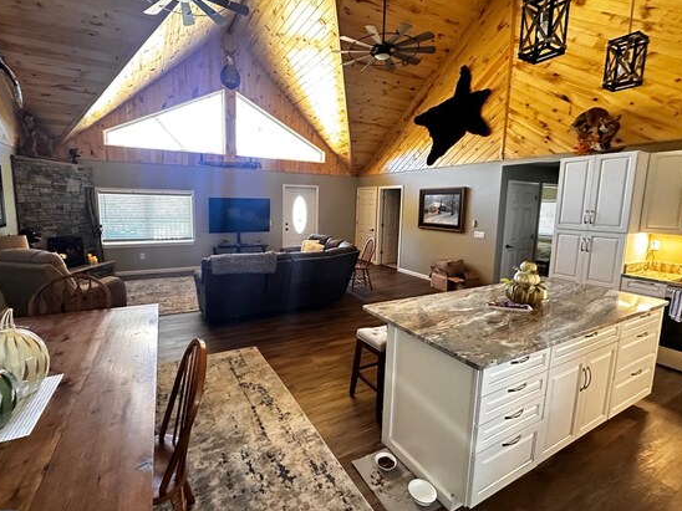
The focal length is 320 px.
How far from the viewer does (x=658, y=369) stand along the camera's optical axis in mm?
3533

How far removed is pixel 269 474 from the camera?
74.3 inches

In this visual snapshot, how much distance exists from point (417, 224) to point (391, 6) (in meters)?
3.98

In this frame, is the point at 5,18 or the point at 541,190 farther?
the point at 541,190

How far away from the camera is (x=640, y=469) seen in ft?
7.14

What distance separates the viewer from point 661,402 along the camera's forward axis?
2927 mm

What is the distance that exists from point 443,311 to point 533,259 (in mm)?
5066

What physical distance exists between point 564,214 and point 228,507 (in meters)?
4.71

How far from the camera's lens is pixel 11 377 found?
0.96 meters

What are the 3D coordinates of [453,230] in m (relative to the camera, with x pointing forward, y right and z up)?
(6.36, 2.14, 0.51)

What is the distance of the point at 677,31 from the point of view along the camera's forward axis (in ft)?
10.9

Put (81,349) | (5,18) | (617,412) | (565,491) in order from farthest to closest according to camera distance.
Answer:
(5,18), (617,412), (565,491), (81,349)

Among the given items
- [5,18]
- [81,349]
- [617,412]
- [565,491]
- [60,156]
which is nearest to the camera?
[81,349]

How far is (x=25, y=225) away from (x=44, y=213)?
1.11ft

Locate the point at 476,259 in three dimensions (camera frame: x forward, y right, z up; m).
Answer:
(6.00, 2.41, -0.04)

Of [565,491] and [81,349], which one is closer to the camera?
[81,349]

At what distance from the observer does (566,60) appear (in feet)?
13.8

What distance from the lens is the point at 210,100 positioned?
21.9 feet

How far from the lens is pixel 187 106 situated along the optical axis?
6.47 metres

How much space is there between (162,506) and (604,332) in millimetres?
2745

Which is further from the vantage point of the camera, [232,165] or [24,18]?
[232,165]

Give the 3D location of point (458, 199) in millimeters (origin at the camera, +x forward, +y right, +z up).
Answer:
(6205, 2188, 1085)

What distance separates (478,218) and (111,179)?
703 centimetres
